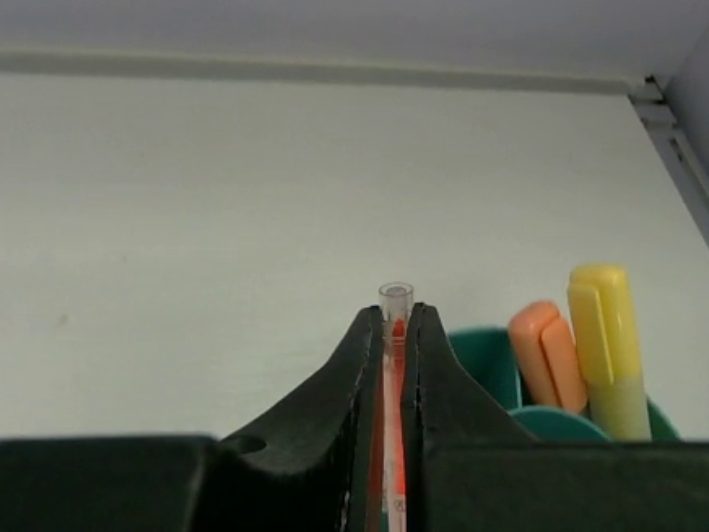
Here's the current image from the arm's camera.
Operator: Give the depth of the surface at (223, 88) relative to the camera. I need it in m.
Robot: It's roughly 0.453 metres from the lens.
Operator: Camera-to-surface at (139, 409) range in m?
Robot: Its depth is about 0.318 metres.
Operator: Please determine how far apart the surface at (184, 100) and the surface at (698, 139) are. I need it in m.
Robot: It's about 0.421 metres.
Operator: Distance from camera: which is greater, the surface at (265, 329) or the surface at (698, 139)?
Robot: The farther one is the surface at (698, 139).
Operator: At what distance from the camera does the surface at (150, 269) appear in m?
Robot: The depth is 0.362 metres.
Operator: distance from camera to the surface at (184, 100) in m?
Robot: It's 0.440 metres away.
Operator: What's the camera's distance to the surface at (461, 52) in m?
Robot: Maybe 0.511 metres.
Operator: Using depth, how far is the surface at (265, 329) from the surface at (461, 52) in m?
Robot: It's about 0.294 metres.
